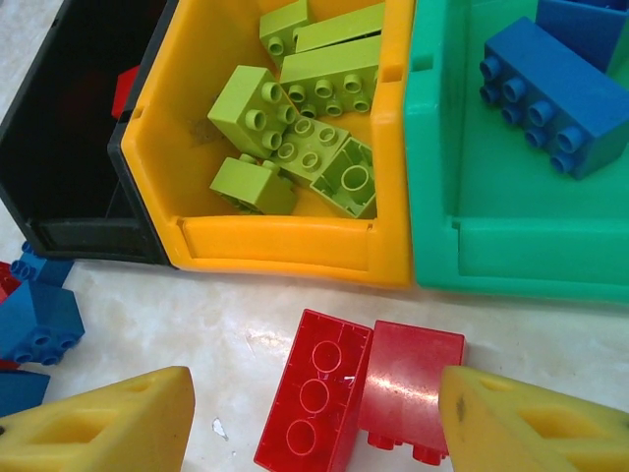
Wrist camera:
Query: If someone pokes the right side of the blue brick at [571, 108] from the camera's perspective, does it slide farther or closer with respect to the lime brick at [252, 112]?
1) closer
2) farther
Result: 1) closer
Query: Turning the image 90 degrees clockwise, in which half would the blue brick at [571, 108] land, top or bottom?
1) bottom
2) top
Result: 1) bottom
